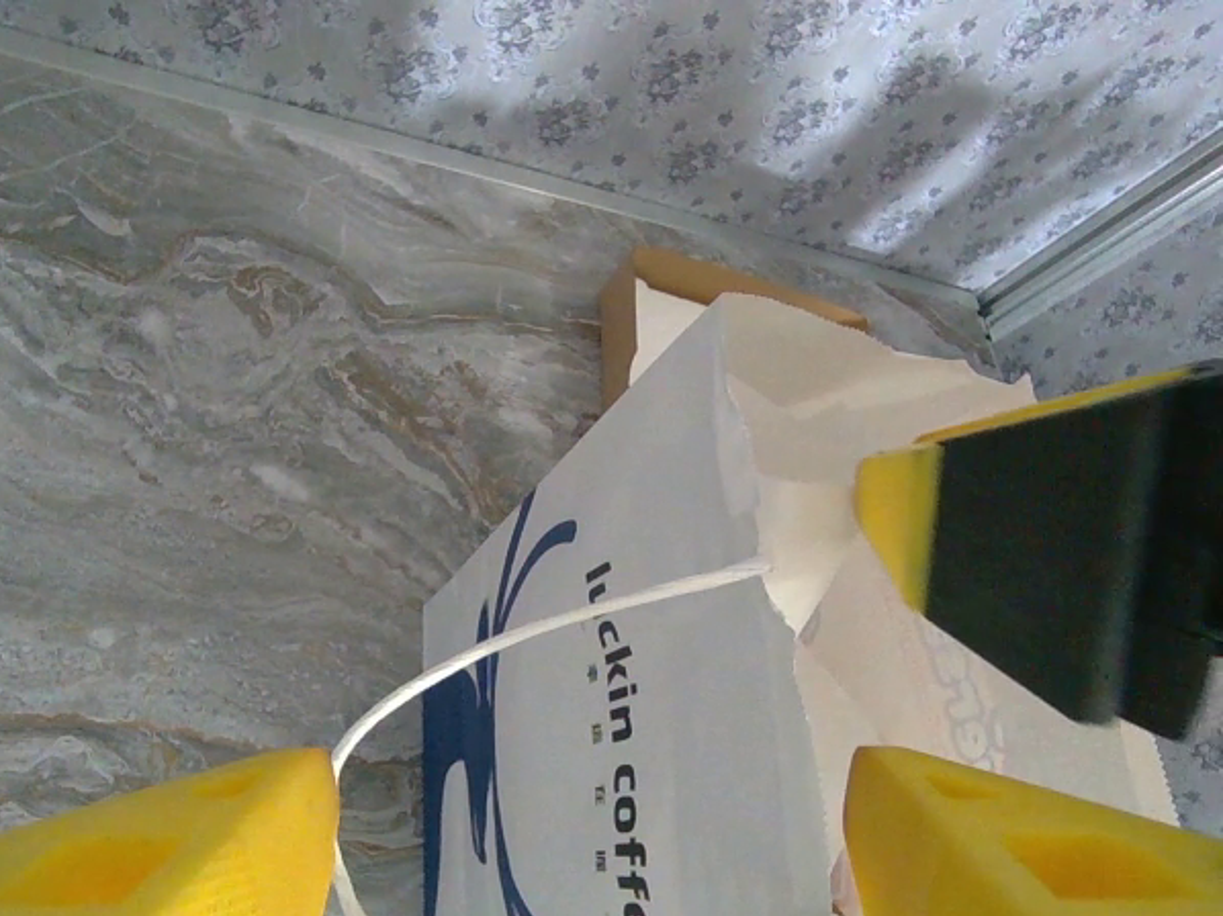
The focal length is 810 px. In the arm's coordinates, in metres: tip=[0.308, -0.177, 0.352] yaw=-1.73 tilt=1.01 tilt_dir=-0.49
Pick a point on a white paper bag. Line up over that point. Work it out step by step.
White paper bag: at (624, 827)
Going straight down, the gripper lands at: (250, 875)
Gap right in the picture ~ 0.071 m
Gap up in the picture ~ 0.008 m
Picture right, in the arm's axes = (cos(yaw), sin(yaw)) = (cos(-1.73), sin(-1.73)) = (-0.159, -0.987)
Picture up, in the arm's axes = (-sin(yaw), cos(yaw)) = (0.987, -0.159)
Move = gap right * picture right + gap up * picture up = 0.071 * (-0.159, -0.987) + 0.008 * (0.987, -0.159) = (-0.003, -0.071) m
New position = tip + move = (0.308, -0.177) + (-0.003, -0.071) = (0.305, -0.248) m
Length of the move = sqrt((-0.003)**2 + (-0.071)**2) = 0.071 m
Already lined up (within 0.02 m)? 0.071 >= 0.02, so no
